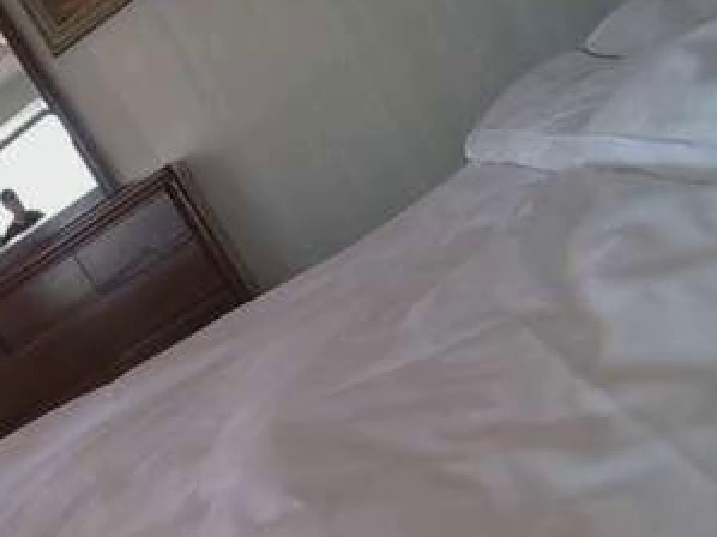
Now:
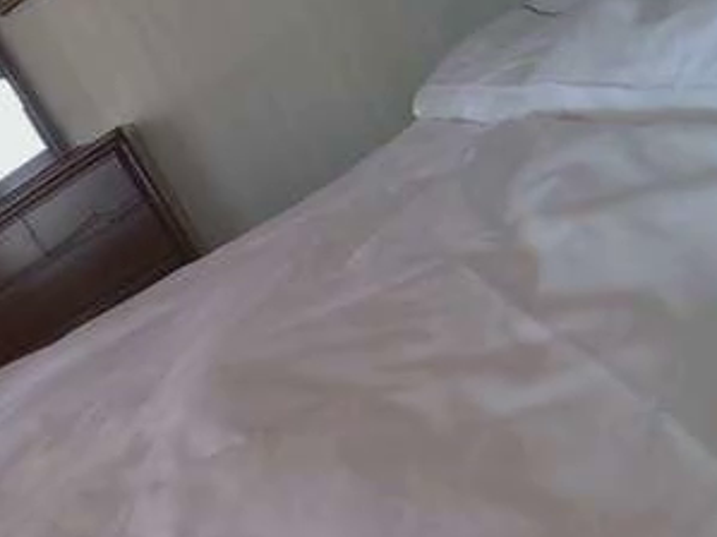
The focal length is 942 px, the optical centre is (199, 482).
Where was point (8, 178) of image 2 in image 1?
[60, 214]
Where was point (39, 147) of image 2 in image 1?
[90, 184]
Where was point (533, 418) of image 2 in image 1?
[600, 498]
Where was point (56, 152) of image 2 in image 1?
[107, 189]
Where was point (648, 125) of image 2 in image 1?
[711, 185]
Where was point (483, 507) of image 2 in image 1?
out of view
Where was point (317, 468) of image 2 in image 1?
out of view
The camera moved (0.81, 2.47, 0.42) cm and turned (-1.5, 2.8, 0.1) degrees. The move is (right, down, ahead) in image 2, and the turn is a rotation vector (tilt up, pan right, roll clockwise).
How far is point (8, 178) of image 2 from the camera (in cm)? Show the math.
Same point in image 1: (60, 214)
Lens distortion: small
Without the rotation = (60, 214) rotated by (1.5, -2.8, -0.1) degrees = (11, 185)
Parallax in y = 185 - 178 = 7 px, too small to triangulate
Depth: about 325.2 cm
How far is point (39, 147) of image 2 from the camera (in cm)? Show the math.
Same point in image 1: (90, 184)
Lens distortion: small
Without the rotation = (90, 184) rotated by (1.5, -2.8, -0.1) degrees = (41, 155)
Parallax in y = 155 - 147 = 8 px, too small to triangulate
Depth: about 320.9 cm
